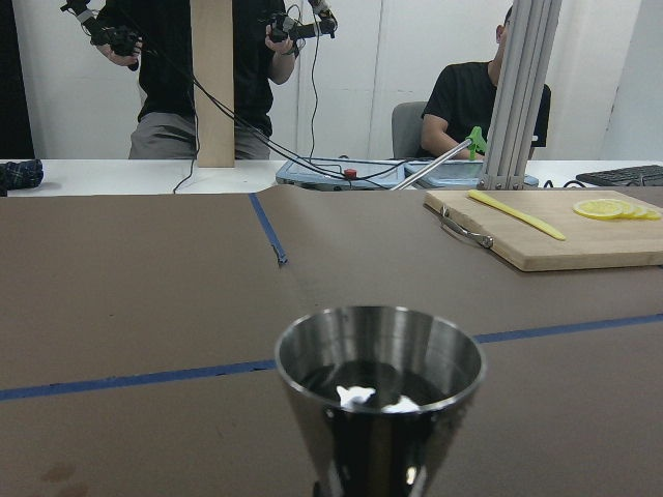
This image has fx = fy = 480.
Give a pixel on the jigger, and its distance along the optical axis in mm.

x=378, y=400, 138 millimetres

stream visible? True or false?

false

